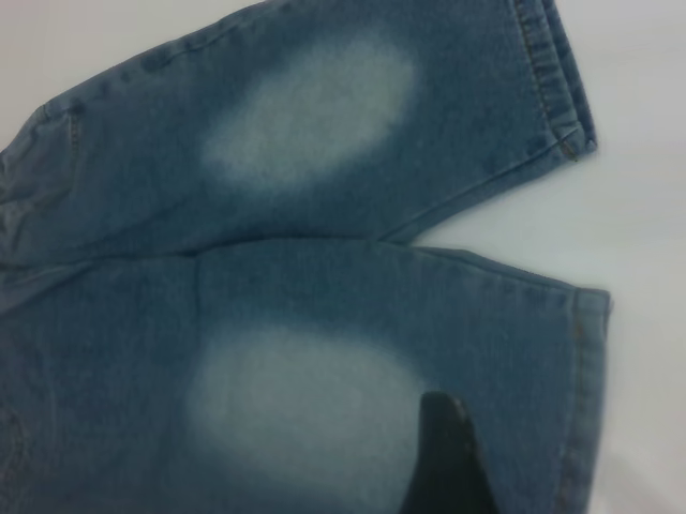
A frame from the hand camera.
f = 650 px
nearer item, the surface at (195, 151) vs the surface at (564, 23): The surface at (564, 23)
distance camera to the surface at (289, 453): 0.39 m
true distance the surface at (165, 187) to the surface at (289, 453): 0.22 m
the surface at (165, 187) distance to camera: 0.49 m
